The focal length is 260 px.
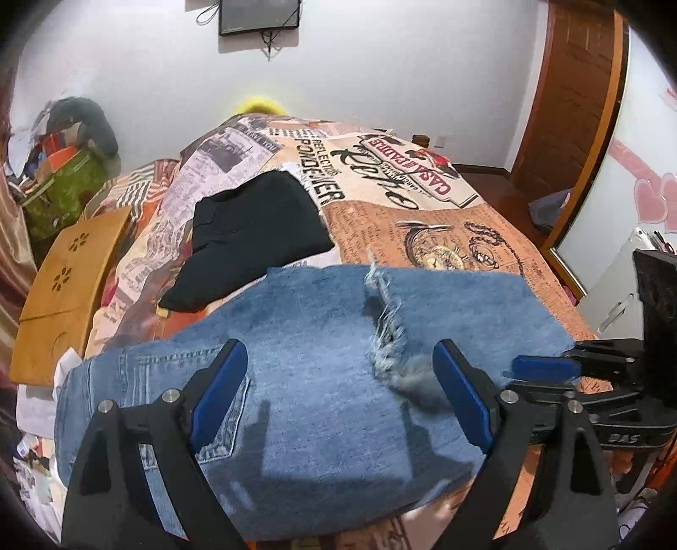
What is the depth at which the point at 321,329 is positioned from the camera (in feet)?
0.700

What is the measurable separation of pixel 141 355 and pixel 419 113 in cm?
183.8

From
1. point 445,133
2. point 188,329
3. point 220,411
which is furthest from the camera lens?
point 445,133

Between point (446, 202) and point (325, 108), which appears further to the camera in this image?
point (325, 108)

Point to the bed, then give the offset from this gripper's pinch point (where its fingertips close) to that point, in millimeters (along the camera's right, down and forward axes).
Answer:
(444, 220), offset (189, -127, 298)

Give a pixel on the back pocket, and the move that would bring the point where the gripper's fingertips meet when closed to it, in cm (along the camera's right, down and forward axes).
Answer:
(230, 427), offset (-7.6, 7.5, 1.6)

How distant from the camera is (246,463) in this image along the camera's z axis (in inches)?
5.02

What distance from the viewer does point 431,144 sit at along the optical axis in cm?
164.8

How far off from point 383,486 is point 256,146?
2.122 ft

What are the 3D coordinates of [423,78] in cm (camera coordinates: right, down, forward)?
(53.2, -122.1, 123.5)

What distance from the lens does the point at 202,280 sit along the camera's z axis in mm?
308

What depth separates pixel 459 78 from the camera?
1.251 metres

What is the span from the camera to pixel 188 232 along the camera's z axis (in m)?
0.420

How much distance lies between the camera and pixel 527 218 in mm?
1517

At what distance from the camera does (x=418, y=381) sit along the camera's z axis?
15.9 cm

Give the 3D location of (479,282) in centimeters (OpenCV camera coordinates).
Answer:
(14.4, 1.0, 23.7)

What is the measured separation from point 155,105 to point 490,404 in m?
1.639

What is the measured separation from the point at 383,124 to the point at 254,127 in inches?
45.39

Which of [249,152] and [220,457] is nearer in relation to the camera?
[220,457]
